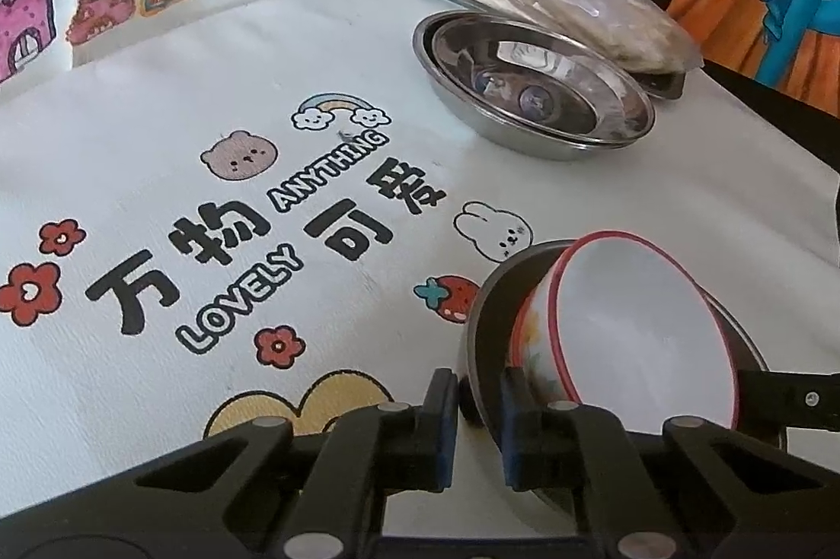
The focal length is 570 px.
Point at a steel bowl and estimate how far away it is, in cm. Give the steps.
Pixel: (541, 95)
Opposite edges: (414, 49), (647, 131)
Apparent size = √((647 - 414)² + (131 - 49)²) = 247 px
Real size ≈ 15.7 cm
Distance = focal length × real size / apparent size = 570 × 15.7 / 247 = 36.2 cm
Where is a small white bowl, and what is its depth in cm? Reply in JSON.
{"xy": [617, 328], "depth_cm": 18.2}
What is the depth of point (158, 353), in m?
0.179
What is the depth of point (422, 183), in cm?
29.3
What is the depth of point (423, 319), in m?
0.233
